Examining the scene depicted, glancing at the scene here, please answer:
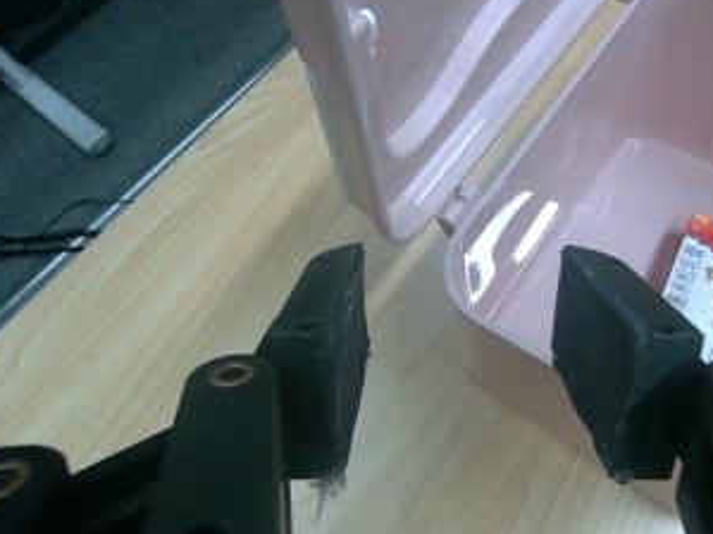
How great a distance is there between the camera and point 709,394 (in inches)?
2.51

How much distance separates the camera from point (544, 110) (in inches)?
14.33

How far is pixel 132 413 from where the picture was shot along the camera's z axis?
0.334 m

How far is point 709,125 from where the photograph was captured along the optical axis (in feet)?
0.966

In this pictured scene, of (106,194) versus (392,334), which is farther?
(106,194)

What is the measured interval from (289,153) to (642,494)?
320 millimetres

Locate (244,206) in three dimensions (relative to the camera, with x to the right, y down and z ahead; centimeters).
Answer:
(-8.0, -4.4, 38.7)

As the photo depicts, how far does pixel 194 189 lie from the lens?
1.329 feet

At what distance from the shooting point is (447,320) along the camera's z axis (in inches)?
12.29

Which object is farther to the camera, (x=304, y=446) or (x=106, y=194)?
(x=106, y=194)

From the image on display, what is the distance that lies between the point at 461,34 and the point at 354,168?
8.1 centimetres

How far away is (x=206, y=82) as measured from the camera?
1.385 meters

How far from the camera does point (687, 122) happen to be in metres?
0.302

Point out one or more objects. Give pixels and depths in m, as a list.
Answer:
- small red-and-white printed carton [711,277]: 0.259 m

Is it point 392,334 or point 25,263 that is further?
point 25,263

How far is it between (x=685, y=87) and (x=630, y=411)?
0.292 metres

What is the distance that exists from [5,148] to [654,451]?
168.6 centimetres

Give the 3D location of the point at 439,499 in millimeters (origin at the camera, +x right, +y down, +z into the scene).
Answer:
(45, 124, 270)
